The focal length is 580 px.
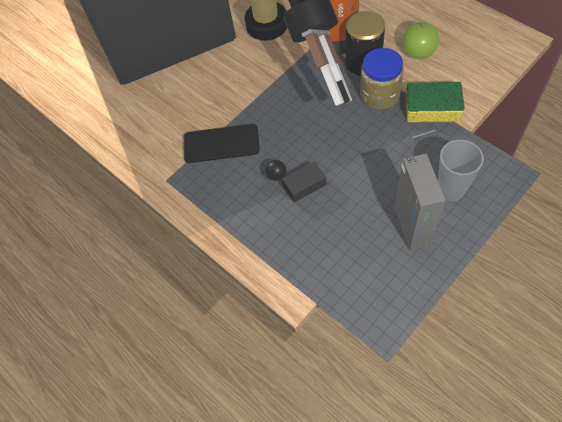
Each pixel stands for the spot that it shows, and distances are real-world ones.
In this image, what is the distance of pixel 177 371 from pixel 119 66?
35.11 inches

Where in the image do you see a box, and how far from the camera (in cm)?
(419, 201), 86.5 cm

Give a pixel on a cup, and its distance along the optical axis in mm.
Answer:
[459,163], 1016 mm

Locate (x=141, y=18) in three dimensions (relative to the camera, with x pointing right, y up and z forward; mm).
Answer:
(-267, 370, 1122)

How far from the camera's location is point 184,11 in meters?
1.15

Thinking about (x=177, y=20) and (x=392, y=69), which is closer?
(x=392, y=69)

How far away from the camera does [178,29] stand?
118.2 cm

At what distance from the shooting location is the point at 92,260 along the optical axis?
6.112 feet

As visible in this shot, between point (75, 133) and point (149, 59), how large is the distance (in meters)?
0.21

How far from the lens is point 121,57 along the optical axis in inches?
46.31

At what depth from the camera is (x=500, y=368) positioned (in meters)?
1.60

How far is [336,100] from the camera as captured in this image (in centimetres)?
98.6

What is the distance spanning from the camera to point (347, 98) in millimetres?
1020

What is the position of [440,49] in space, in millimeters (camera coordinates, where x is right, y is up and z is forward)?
(329, 333, 1207)

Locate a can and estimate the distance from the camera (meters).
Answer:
(363, 38), 1.096 meters

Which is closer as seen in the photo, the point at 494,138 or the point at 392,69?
the point at 392,69

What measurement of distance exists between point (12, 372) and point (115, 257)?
0.44 m

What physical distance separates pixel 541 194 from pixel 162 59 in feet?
4.12

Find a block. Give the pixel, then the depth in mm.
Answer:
(304, 181), 1051 mm

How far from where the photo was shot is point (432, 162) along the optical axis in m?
1.08

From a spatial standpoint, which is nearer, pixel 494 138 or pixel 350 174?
pixel 350 174
